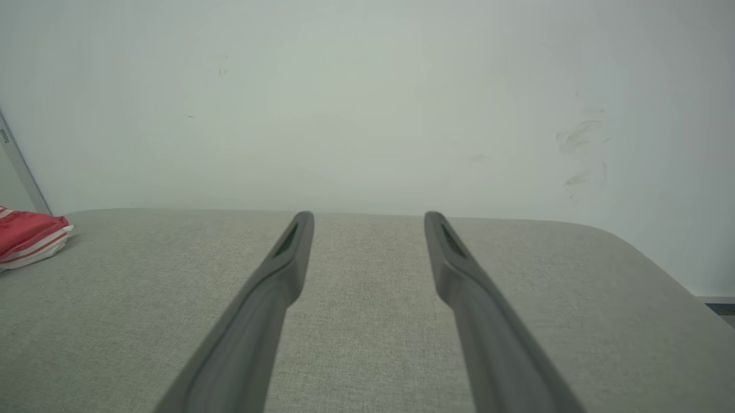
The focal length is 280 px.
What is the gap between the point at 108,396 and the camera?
0.704 feet

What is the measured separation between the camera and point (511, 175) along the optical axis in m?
0.602

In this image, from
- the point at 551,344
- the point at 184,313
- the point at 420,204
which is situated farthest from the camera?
the point at 420,204

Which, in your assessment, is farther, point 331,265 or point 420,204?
point 420,204

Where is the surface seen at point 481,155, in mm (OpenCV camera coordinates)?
(243, -103, 592)

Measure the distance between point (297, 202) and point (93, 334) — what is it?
467 millimetres

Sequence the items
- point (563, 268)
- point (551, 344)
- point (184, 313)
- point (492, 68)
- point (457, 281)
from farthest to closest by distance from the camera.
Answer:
point (492, 68), point (563, 268), point (184, 313), point (551, 344), point (457, 281)

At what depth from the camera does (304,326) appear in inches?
10.68

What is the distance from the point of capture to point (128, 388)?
0.723ft

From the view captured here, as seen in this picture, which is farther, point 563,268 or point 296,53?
point 296,53

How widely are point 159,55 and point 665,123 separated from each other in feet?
3.449

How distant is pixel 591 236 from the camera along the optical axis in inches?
16.74

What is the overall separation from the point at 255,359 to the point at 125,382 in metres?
0.270

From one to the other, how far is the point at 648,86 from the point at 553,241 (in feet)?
1.249

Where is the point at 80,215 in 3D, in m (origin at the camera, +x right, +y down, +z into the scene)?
(-0.608, 0.025, 0.566)

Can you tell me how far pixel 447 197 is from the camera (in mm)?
643

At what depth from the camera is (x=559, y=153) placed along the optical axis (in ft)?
1.866

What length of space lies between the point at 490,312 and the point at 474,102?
56.5cm

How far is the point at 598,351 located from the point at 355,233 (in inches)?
12.14

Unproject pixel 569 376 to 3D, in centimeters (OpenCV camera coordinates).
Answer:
(16.8, 14.3, 22.3)

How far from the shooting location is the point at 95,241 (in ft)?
1.424

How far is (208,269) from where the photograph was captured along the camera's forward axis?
1.156 ft

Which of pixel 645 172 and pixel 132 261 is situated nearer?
pixel 132 261
